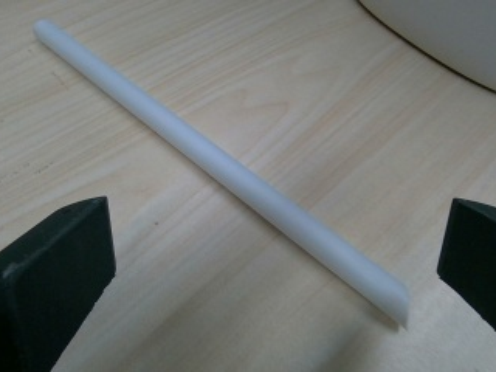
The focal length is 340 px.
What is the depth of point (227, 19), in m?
0.206
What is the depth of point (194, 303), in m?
0.119
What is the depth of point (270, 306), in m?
0.119
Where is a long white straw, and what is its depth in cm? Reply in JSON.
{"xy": [329, 248], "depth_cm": 12.3}
